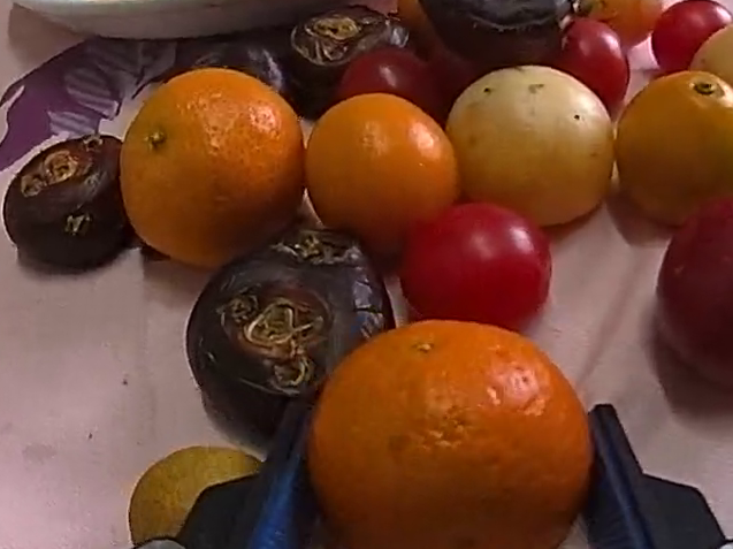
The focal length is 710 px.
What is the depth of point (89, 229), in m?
0.165
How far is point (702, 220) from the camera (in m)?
0.134
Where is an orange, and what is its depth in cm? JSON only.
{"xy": [451, 451], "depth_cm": 9.4}
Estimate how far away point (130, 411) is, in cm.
14.2
